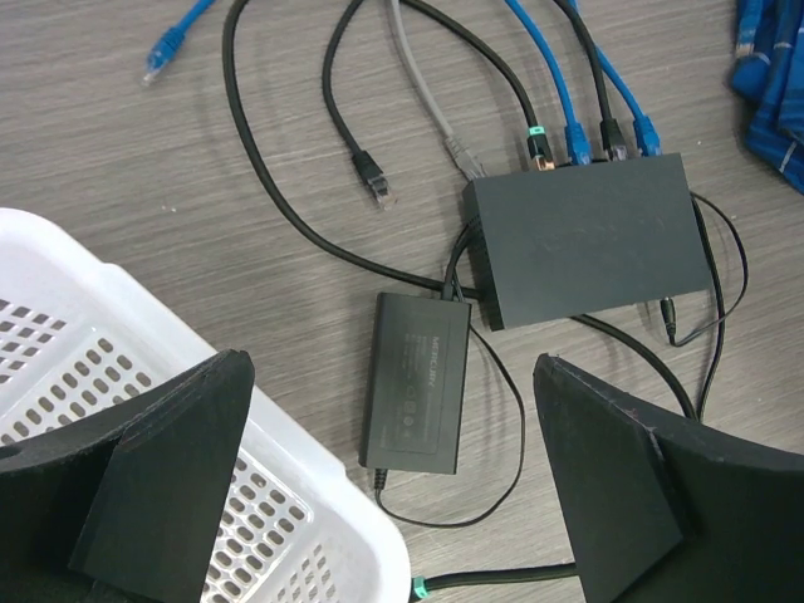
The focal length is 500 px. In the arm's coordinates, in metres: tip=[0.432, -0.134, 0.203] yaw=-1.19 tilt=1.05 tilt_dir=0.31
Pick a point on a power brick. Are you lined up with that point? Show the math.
Power brick: pixel (417, 381)
Spot straight below the gripper: (360, 377)
Offset right in the image ≈ 0.032 m
Offset up in the image ≈ -0.002 m
Image right, in the arm's axes = (cos(yaw), sin(yaw)) = (cos(-1.19), sin(-1.19)) = (0.372, -0.928)
Image up, in the arm's axes = (-sin(yaw), cos(yaw)) = (0.928, 0.372)
Move = offset right · image right + offset up · image up = 0.032 · (0.372, -0.928) + (-0.002) · (0.928, 0.372) = (0.010, -0.030) m
New position = tip + move = (0.432, -0.134) + (0.010, -0.030) = (0.442, -0.164) m
Length of the move = √(0.010² + (-0.030)²) = 0.032 m
Lined up (within 0.02 m)? 0.032 ≥ 0.02, so no
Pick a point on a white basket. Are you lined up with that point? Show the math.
White basket: pixel (284, 450)
Spot straight below the gripper: (360, 377)
Offset right in the image ≈ -0.038 m
Offset up in the image ≈ -0.033 m
Image right, in the arm's axes = (cos(yaw), sin(yaw)) = (cos(-1.19), sin(-1.19)) = (0.372, -0.928)
Image up, in the arm's axes = (-sin(yaw), cos(yaw)) = (0.928, 0.372)
Move = offset right · image right + offset up · image up = -0.038 · (0.372, -0.928) + (-0.033) · (0.928, 0.372) = (-0.045, 0.023) m
New position = tip + move = (0.432, -0.134) + (-0.045, 0.023) = (0.387, -0.111) m
Length of the move = √((-0.045)² + 0.023²) = 0.051 m
Lined up (within 0.02 m)? 0.051 ≥ 0.02, so no
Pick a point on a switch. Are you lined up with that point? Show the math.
Switch: pixel (584, 240)
Spot straight below the gripper: (360, 377)
Offset right in the image ≈ 0.145 m
Offset up in the image ≈ 0.091 m
Image right, in the arm's axes = (cos(yaw), sin(yaw)) = (cos(-1.19), sin(-1.19)) = (0.372, -0.928)
Image up, in the arm's axes = (-sin(yaw), cos(yaw)) = (0.928, 0.372)
Move = offset right · image right + offset up · image up = 0.145 · (0.372, -0.928) + 0.091 · (0.928, 0.372) = (0.138, -0.101) m
New position = tip + move = (0.432, -0.134) + (0.138, -0.101) = (0.570, -0.235) m
Length of the move = √(0.138² + (-0.101)²) = 0.171 m
Lined up (within 0.02 m)? 0.171 ≥ 0.02, so no
